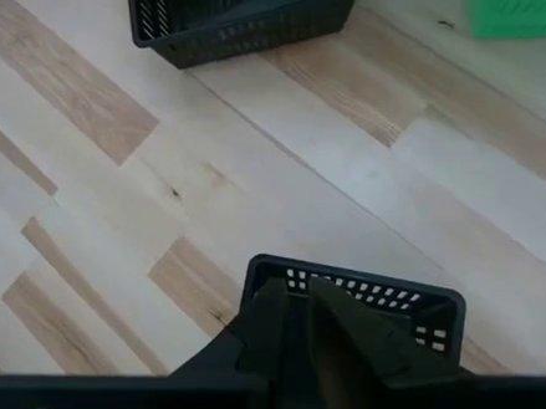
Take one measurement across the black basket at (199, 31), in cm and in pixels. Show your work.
Real size ≈ 13.4 cm
Edges: (133, 34), (323, 34)
Size in pixels = 323 − 133 = 190 px
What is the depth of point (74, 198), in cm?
30.3
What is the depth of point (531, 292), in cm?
24.7
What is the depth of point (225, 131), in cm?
29.7
